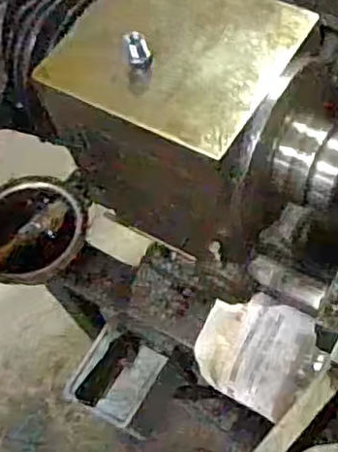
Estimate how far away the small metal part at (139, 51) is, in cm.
47.6
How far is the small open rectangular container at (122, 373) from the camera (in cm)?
74.2
